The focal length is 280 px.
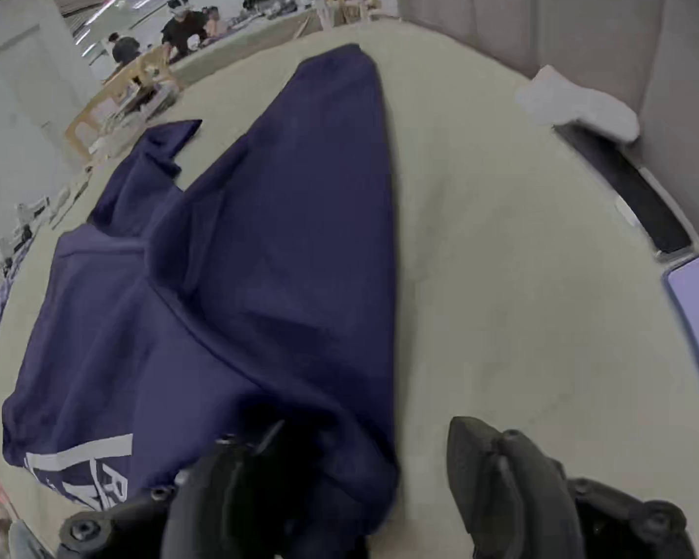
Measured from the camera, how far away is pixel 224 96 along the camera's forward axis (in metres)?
0.392

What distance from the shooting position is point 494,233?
146 mm

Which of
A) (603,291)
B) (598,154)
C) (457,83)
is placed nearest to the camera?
(603,291)

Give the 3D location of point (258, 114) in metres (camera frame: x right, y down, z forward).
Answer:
(-0.114, -0.203, 0.296)

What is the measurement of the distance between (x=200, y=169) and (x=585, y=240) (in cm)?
34.5

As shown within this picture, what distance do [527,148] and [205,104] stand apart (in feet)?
1.663

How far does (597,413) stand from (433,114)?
25.7 cm

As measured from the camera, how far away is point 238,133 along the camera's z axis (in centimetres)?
28.1

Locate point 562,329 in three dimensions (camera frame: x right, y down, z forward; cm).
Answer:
(10.6, 2.3, 11.1)

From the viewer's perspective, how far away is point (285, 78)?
0.355 meters

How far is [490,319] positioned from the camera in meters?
0.123

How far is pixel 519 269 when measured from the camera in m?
0.132

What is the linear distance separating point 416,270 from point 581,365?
101mm

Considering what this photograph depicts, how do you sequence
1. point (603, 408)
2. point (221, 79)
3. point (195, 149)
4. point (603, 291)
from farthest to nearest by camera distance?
point (221, 79) → point (195, 149) → point (603, 291) → point (603, 408)

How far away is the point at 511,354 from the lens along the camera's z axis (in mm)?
113

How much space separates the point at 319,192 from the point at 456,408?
0.561ft

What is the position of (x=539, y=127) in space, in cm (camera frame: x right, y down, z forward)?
(16.7, -14.2, 18.9)

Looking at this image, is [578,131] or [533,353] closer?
[533,353]

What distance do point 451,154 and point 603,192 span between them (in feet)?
0.401

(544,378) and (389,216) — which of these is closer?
(544,378)

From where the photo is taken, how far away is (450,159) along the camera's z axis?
0.184 metres

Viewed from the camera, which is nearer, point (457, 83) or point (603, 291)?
point (603, 291)

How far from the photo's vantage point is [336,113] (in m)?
0.256
